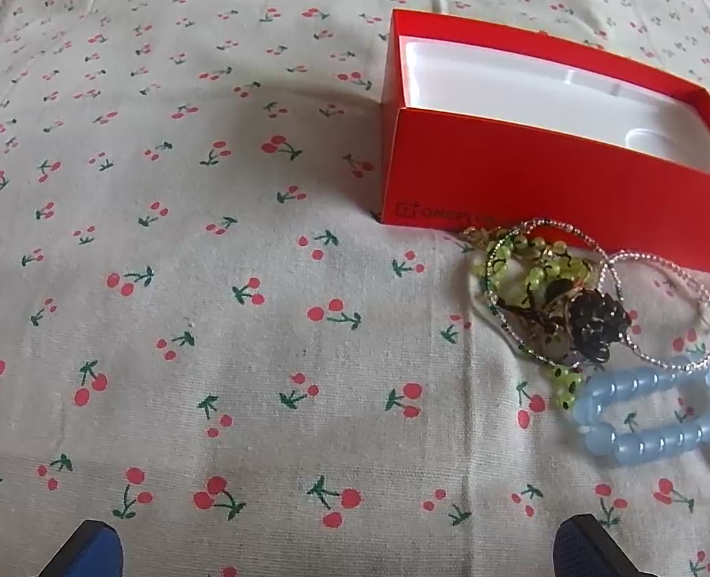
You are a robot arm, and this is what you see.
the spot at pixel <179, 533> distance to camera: 13 centimeters
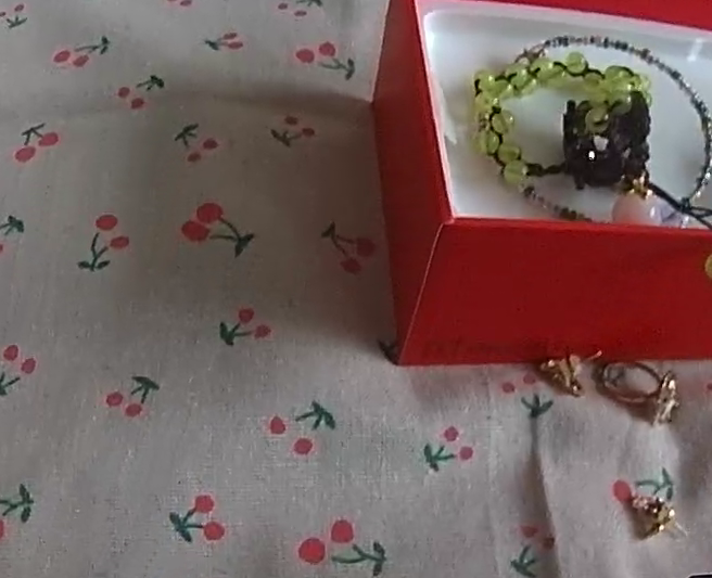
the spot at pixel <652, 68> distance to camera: 21 centimeters
